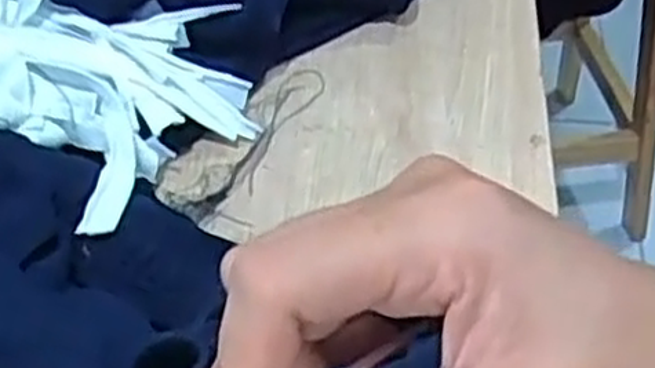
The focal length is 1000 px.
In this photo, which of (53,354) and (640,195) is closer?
(53,354)

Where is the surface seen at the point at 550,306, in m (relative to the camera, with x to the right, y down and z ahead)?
(0.047, 0.026, 0.213)

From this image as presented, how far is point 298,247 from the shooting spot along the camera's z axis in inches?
7.81

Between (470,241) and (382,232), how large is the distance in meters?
0.019

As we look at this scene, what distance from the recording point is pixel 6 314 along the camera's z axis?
0.366m

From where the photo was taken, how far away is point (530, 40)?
62.5cm

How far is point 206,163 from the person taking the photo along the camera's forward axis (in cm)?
53.6

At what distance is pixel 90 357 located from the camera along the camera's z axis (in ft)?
1.231

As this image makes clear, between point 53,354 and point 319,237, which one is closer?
point 319,237

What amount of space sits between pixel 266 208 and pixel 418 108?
11.0 centimetres

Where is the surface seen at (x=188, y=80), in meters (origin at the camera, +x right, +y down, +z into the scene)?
(-0.075, -0.056, 0.537)

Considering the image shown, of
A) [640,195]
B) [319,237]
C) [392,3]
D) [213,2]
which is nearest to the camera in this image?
[319,237]

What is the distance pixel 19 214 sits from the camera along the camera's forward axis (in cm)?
44.4

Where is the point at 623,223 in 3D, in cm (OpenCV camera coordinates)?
(43.9, 5.9, 151.2)

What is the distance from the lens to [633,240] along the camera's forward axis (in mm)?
1474

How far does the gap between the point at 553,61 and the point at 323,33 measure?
3.613 feet

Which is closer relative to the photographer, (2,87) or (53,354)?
(53,354)

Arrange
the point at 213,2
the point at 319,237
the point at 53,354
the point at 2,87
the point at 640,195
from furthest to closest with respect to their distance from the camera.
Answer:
the point at 640,195
the point at 213,2
the point at 2,87
the point at 53,354
the point at 319,237

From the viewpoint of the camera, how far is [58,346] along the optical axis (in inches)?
14.56

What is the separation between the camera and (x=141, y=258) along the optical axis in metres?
0.457

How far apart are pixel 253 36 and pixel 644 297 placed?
0.352 metres

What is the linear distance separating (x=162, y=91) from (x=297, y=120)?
3.08 inches
